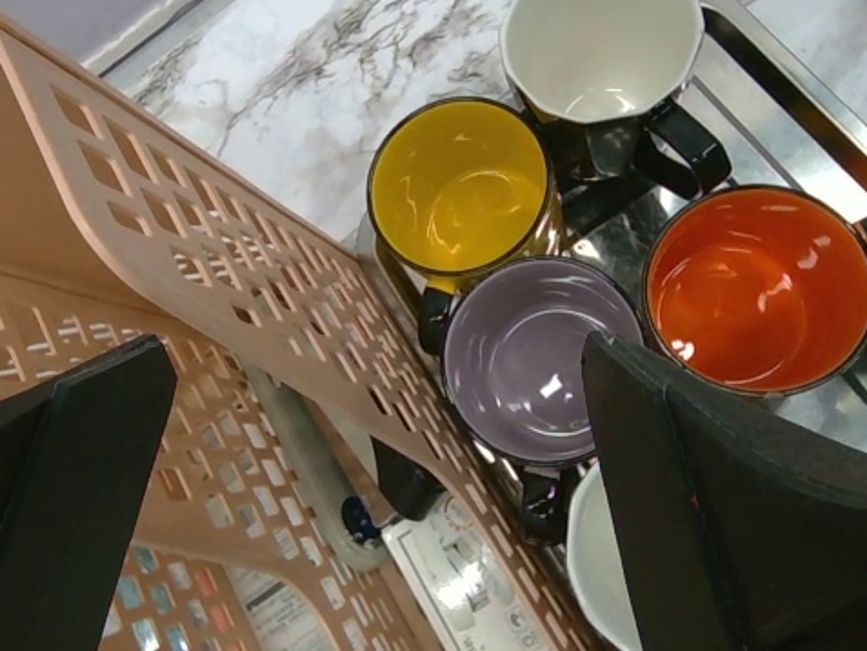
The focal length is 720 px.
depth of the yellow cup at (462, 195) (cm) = 41.0
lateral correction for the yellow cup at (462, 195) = right
